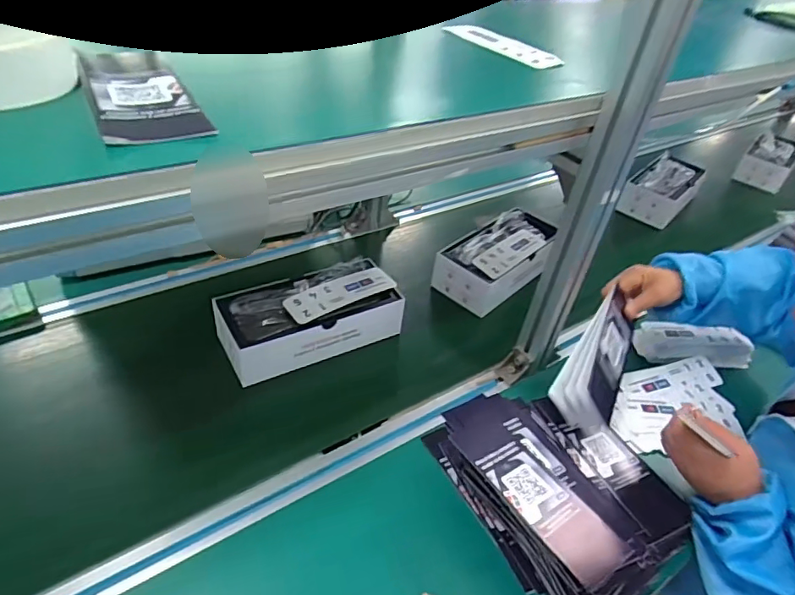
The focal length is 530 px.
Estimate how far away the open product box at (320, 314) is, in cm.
79.9
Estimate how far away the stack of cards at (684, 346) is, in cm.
87.4
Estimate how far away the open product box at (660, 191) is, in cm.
125.3
